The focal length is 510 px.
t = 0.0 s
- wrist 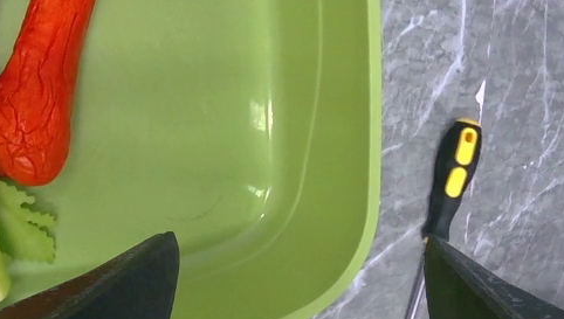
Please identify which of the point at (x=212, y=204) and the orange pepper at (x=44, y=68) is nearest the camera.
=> The orange pepper at (x=44, y=68) is nearer.
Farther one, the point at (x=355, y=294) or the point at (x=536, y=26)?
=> Looks like the point at (x=536, y=26).
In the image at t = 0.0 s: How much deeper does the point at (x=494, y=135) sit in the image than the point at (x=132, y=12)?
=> Roughly 0.147 m.
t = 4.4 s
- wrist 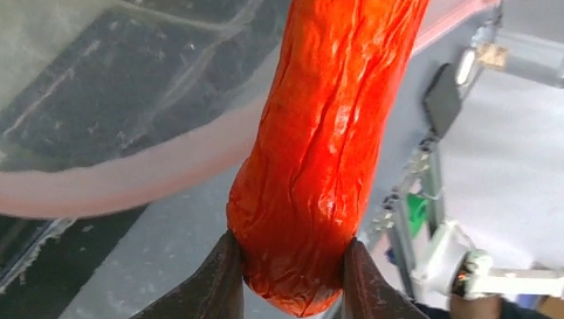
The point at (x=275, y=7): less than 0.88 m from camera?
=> Yes
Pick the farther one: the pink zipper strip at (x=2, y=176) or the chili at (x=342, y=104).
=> That's the pink zipper strip.
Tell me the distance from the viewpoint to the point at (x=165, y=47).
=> Its depth is about 0.350 m.
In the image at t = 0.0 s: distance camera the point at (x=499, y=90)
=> 0.431 m from the camera.
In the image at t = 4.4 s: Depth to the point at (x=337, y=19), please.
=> Close to 0.100 m.
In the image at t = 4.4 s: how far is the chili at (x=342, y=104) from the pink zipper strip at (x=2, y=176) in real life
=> Roughly 0.253 m.
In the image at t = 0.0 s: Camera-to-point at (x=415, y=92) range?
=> It's about 0.387 m away.
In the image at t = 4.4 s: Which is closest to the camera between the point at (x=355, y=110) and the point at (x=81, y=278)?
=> Should be the point at (x=355, y=110).
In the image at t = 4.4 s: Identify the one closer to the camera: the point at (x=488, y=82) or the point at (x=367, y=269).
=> The nearer one is the point at (x=367, y=269).
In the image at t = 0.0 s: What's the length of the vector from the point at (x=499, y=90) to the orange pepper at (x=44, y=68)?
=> Straight line: 0.354 m.
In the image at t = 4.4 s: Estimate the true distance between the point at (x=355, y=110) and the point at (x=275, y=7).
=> About 0.332 m.
